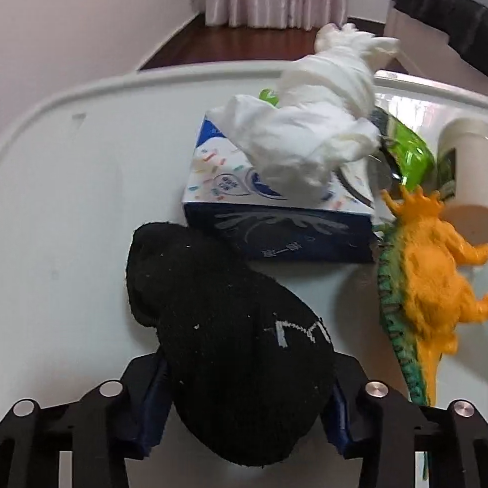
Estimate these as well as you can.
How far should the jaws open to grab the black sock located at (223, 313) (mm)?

Just about 47 mm.

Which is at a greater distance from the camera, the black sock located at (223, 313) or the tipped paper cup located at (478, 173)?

That's the tipped paper cup.

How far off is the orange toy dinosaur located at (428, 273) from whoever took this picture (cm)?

It's about 9.5 cm away.

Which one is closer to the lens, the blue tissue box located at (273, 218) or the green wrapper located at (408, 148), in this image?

The blue tissue box, I think.

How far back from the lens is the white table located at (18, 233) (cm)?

Estimated at 15.6 cm.

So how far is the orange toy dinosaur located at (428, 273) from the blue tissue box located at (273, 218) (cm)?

It's about 6.0 cm.

